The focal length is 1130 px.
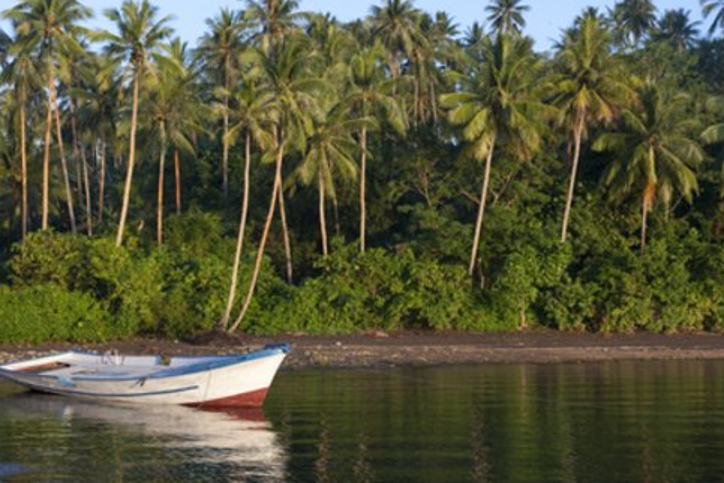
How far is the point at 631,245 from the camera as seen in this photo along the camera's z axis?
5431cm

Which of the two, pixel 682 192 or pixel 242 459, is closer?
pixel 242 459

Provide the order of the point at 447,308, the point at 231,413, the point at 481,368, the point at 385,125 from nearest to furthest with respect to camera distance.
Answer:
the point at 231,413, the point at 481,368, the point at 447,308, the point at 385,125

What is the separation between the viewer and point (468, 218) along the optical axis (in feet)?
184

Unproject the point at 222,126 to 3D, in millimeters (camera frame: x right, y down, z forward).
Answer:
(-7725, -6354, 62473)

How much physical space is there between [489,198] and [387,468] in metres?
37.4

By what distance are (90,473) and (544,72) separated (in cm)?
4189

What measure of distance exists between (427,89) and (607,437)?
47.3 metres

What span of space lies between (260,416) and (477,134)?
85.5 feet

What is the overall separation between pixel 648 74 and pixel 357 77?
1619 centimetres

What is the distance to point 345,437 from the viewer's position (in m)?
23.0

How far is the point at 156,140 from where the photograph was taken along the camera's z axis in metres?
52.4

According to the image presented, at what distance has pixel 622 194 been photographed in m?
53.6

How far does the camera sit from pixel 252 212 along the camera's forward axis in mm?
56513

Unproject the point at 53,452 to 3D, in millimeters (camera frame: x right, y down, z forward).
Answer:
(-5892, 4018, 21606)

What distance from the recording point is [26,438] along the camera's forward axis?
23.4 m

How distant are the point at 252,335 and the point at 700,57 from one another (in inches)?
1451

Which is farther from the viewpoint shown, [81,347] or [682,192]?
[682,192]

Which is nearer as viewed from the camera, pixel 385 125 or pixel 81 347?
pixel 81 347

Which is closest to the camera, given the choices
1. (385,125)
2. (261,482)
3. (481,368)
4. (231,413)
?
(261,482)

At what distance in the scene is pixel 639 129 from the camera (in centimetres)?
5187

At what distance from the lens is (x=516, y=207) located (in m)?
54.7

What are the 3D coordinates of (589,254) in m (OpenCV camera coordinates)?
(10.82, 0.60, 53.77)
